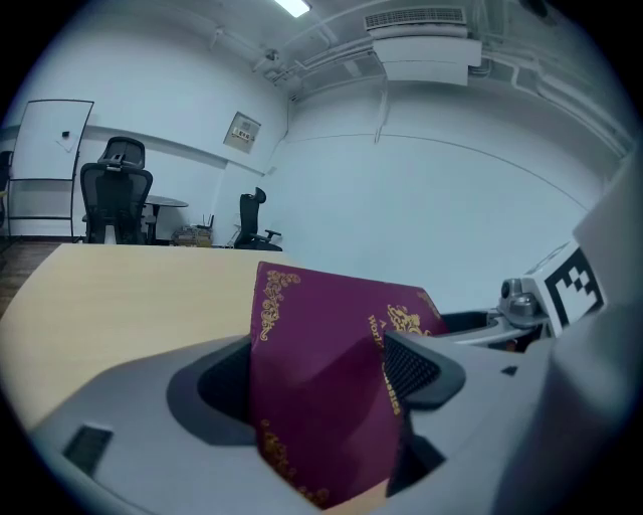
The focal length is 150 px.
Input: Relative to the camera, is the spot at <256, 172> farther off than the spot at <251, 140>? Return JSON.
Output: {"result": true}
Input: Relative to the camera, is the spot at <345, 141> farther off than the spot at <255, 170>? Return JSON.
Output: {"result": false}
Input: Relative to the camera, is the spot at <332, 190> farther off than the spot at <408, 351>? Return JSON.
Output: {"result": true}
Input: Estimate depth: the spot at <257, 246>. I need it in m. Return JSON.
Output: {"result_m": 1.84}
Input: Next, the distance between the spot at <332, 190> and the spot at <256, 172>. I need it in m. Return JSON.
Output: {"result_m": 1.51}
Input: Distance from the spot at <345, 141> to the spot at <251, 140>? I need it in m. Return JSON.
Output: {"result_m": 1.50}
